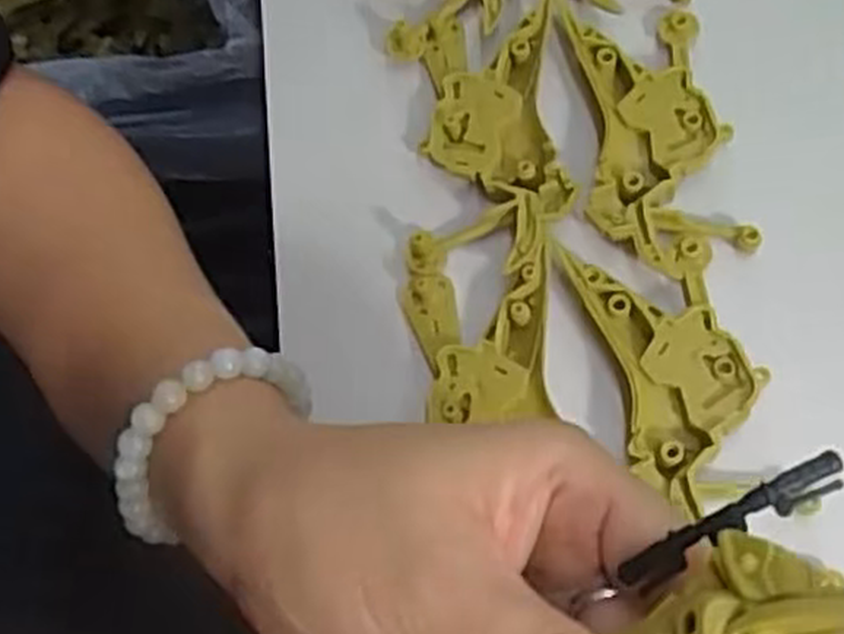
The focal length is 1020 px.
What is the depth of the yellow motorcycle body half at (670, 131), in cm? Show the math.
Edges: (597, 29), (668, 279)
Actual size ≈ 8.5 cm
Size in pixels = √((668 - 597)² + (279 - 29)²) = 260 px
Depth = focal length · actual size / size in pixels = 1020 · 8.5 / 260 = 33.3 cm
